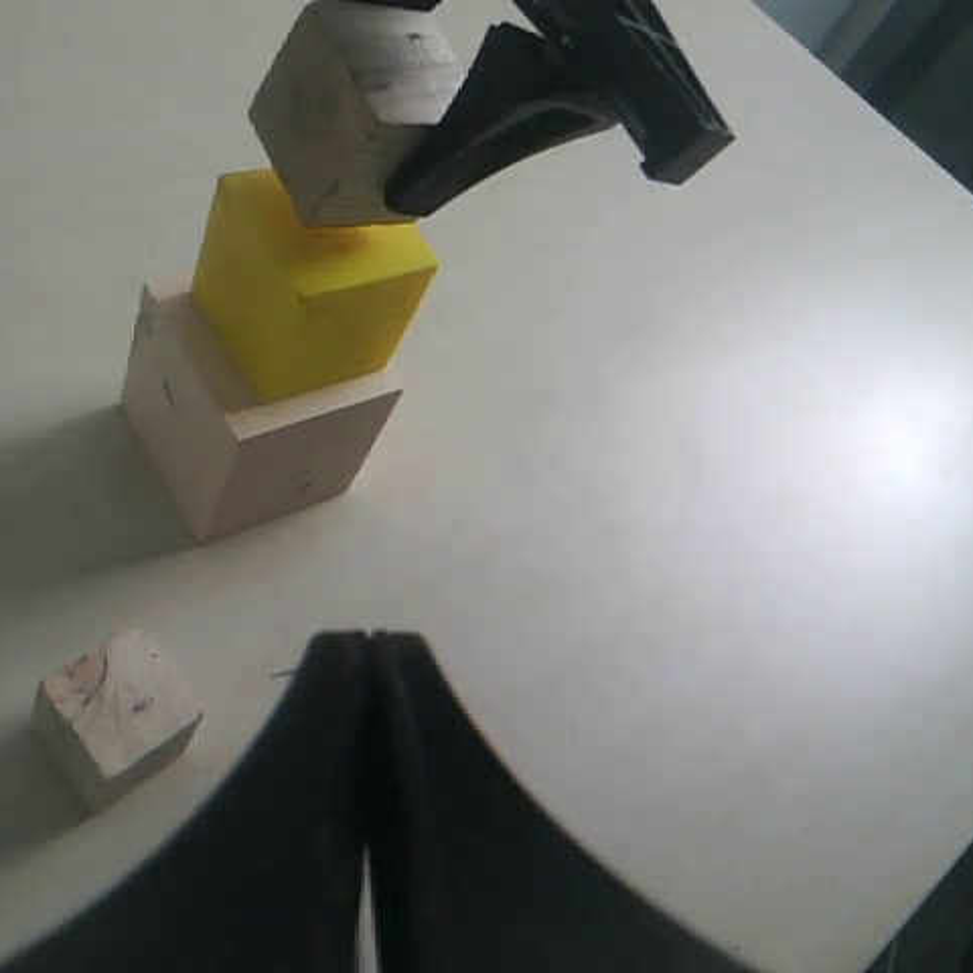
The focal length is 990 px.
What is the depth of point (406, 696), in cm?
9.8
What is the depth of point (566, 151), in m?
0.690
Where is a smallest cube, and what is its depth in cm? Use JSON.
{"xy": [118, 714], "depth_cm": 32.9}
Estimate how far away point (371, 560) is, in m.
0.442
